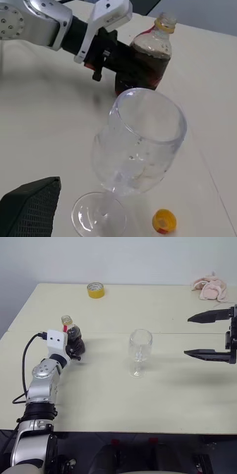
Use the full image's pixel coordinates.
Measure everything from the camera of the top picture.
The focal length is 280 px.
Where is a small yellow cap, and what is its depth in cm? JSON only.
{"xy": [163, 220], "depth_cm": 34.9}
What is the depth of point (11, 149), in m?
0.36
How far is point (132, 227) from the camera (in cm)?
34.1
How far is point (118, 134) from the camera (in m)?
0.21
